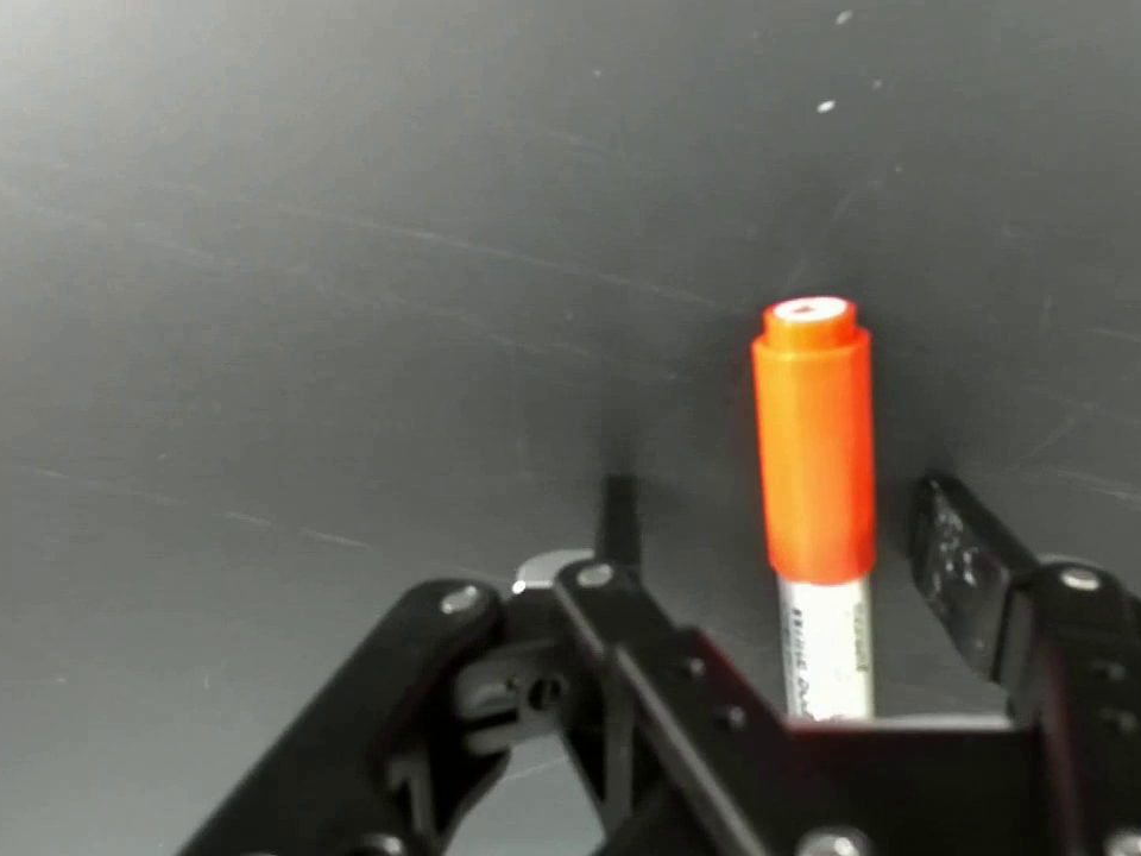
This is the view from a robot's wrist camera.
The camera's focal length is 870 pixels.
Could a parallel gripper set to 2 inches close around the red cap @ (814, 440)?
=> Yes
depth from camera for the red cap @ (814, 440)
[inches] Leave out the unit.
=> 5.8
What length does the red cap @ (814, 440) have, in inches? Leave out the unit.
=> 2.0
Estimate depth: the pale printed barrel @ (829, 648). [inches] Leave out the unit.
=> 6.5
